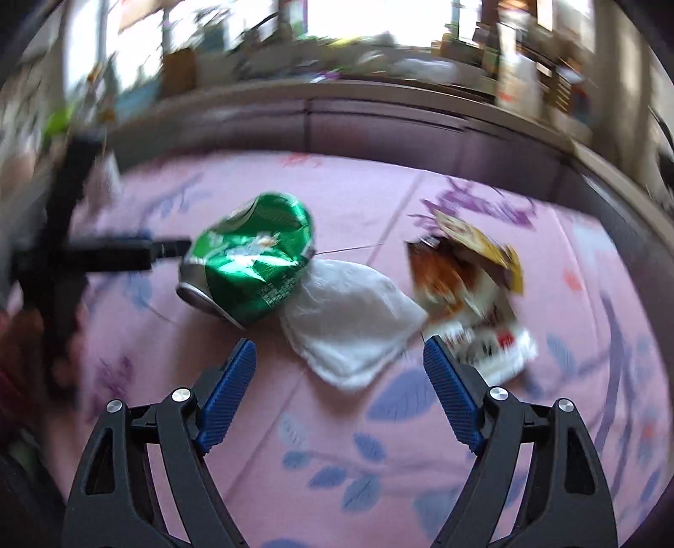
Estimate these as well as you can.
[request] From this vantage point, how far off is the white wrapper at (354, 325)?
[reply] 6.5 inches
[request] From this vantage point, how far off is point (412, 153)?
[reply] 22.6 inches
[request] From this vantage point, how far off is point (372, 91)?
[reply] 18.4 inches
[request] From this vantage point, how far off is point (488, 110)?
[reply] 17.9 inches
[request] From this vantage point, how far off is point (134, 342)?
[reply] 6.4 inches
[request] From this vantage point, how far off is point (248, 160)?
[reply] 16.5 inches
